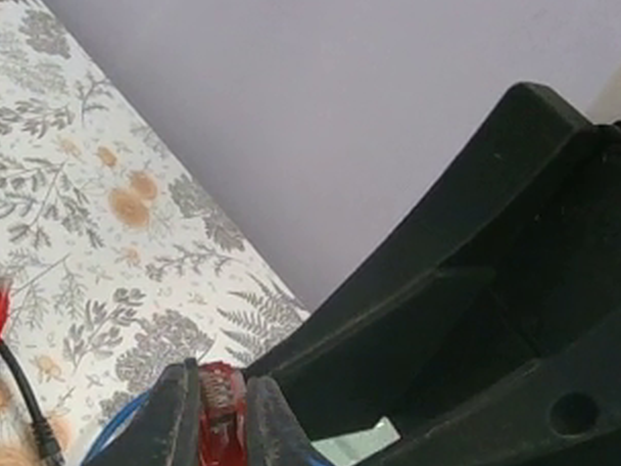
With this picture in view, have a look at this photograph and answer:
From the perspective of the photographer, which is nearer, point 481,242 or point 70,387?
point 481,242

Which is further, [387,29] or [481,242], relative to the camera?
[387,29]

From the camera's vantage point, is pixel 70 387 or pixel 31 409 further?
pixel 70 387

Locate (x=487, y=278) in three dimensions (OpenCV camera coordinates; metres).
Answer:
(0.043, 0.012, 0.200)

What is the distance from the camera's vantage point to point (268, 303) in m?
0.71

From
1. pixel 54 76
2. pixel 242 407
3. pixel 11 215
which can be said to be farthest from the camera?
pixel 54 76

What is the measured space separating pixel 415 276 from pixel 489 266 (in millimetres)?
22

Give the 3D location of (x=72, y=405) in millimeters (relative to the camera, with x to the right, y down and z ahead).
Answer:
(-149, 108, 485)

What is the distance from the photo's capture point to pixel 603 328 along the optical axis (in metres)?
0.16

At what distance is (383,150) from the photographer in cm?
73.4

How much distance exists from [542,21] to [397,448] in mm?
566

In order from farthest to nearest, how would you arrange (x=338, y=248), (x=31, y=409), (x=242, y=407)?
(x=338, y=248), (x=31, y=409), (x=242, y=407)

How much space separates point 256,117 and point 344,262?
160 millimetres

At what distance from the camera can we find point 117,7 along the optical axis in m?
0.78

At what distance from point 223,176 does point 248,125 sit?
5.7 centimetres

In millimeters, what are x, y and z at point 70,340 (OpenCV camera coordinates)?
(-159, 71, 517)

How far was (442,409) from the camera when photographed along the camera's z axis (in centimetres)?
21.2

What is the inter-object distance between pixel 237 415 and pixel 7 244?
0.43m

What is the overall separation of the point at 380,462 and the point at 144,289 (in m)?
0.46

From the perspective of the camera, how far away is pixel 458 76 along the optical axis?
0.69 metres

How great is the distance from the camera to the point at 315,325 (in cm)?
18.5

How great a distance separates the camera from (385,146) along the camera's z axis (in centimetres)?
73.2

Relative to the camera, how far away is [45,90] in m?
0.67
